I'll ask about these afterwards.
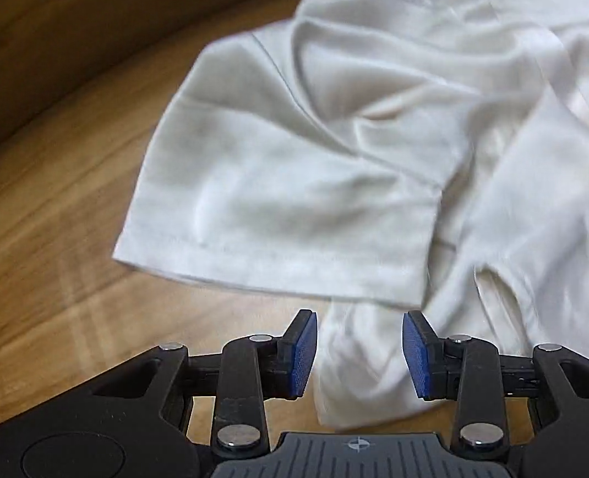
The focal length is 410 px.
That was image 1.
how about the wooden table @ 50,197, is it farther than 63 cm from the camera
no

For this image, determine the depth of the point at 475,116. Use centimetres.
21.3 cm from the camera.

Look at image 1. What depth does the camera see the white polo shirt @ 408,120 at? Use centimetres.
21.7 cm.

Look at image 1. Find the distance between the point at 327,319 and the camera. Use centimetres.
I'd say 20.5 cm.

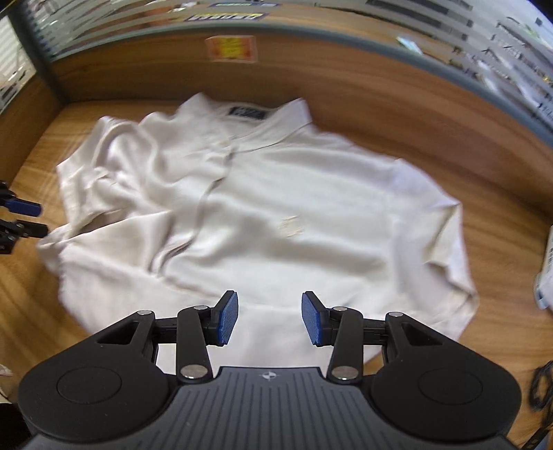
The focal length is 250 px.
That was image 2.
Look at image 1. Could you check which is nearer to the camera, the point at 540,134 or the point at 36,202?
The point at 540,134, it seems.

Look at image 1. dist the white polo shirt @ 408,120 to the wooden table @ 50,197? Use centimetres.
25.1 cm or so.

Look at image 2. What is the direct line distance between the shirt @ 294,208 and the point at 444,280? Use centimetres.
Roughly 18.6 cm in a straight line.

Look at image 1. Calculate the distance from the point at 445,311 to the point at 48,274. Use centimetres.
Close to 24.8 cm.

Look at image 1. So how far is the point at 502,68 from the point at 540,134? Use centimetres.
Close to 5.4 cm.

